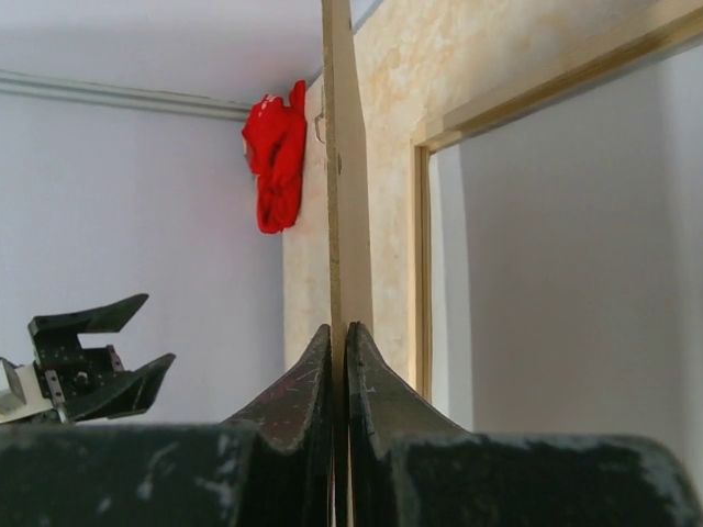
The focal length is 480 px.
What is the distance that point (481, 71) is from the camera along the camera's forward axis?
0.396m

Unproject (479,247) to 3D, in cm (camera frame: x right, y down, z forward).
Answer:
(10.7, -1.3, 39.7)

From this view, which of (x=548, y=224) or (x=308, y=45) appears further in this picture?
(x=308, y=45)

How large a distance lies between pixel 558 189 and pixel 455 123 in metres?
0.116

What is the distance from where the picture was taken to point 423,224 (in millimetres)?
459

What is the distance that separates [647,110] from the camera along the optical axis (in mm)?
262

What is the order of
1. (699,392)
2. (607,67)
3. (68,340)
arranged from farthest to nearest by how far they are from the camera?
(68,340) > (607,67) > (699,392)

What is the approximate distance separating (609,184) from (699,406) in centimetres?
13.2

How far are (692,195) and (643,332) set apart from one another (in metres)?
0.079

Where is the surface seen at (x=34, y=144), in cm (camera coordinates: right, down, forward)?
(-55.5, -20.9, 83.2)

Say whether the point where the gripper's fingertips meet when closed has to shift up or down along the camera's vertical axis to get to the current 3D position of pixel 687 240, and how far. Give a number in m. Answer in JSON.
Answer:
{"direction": "up", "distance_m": 0.033}

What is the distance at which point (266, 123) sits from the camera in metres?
0.830

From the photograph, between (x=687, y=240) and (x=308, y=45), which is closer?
(x=687, y=240)

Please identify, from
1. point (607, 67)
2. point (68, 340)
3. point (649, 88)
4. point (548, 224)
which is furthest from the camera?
point (68, 340)

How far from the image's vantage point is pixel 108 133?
88.1 centimetres

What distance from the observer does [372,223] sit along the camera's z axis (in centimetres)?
57.8

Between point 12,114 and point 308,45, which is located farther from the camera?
point 12,114

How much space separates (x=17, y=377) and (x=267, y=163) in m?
0.499

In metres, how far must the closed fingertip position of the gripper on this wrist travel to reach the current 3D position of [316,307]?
0.623

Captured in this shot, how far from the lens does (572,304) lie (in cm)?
31.0

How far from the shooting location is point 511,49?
36.3cm

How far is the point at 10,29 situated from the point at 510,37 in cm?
70.6

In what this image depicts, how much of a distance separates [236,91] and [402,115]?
487 millimetres

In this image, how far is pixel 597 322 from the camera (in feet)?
0.960

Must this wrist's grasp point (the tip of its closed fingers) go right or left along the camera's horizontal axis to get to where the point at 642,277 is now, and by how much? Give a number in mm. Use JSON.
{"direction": "right", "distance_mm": 167}

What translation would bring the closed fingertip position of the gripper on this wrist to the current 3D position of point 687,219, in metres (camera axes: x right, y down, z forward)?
(0.177, -0.045, 0.093)

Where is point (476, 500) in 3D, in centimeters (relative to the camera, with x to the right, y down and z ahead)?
(0.8, 1.5, 3.0)
